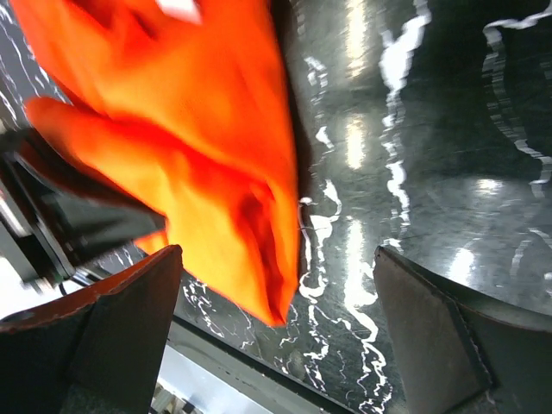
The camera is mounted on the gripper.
Prompt: Does the TCP fall short of the orange cloth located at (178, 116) after 200 millimetres along its heading?
Response: No.

Prompt: Tell me whether the orange cloth is left or right of the end effector.
Response: Left.

